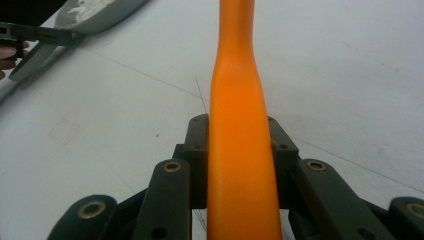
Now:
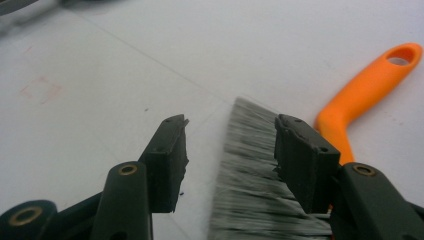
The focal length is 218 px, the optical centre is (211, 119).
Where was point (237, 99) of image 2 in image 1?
hidden
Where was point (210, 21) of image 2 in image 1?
[209, 27]
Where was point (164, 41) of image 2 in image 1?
[166, 59]
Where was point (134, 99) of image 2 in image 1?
[145, 126]
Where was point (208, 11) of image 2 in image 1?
[206, 16]
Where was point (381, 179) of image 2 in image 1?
on the gripper
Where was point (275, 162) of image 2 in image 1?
hidden
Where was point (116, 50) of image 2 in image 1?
[123, 78]
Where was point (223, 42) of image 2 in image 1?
hidden
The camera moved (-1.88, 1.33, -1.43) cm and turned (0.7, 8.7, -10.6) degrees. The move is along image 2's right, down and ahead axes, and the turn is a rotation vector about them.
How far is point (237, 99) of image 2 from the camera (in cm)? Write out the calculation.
In image 1: hidden, so can't triangulate
Depth ≈ 18.8 cm
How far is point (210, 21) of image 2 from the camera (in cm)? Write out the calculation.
In image 1: (209, 27)
Lens distortion: small
Without the rotation = (209, 27) rotated by (-0.7, -8.7, 10.6) degrees = (193, 28)
Parallax in x = 193 − 210 = -17 px
Pixels from centre = 193 − 211 = -18 px
Depth = (focal length × move right − pixels from centre × move ahead) / parallax = (218 × (-1.88) − (-18) × (-1.43)) / (-17) = (-409.84 − 25.74) / (-17) = -435.58 / (-17) = 25.6 cm
